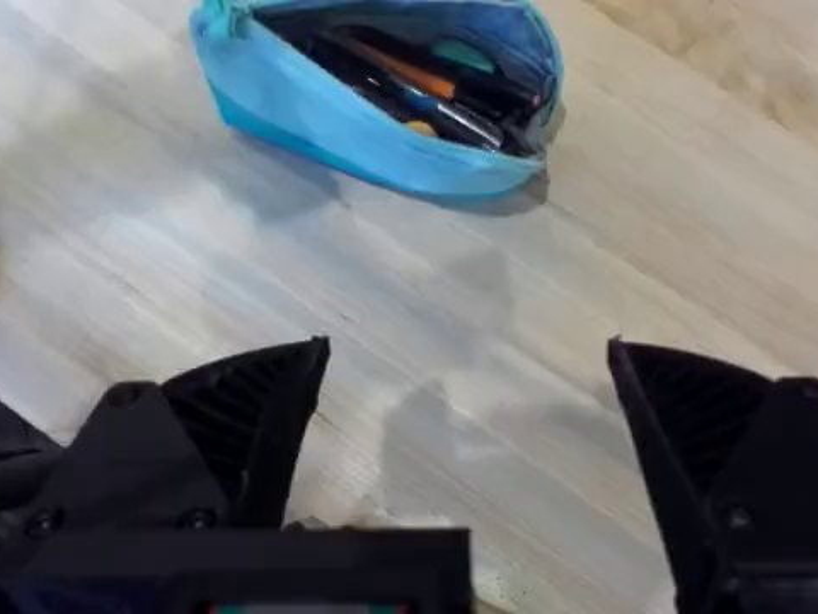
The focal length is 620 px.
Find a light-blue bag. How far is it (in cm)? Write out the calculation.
Position in the image: (287, 103)
Edges: (215, 98), (558, 98)
Size in pixels = 558 - 215 = 343 px
True size ~ 22.0 cm
Depth = focal length * true size / size in pixels = 620 * 22.0 / 343 = 39.8 cm
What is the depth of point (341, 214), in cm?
42.6
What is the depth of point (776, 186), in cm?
41.9
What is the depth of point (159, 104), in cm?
43.7
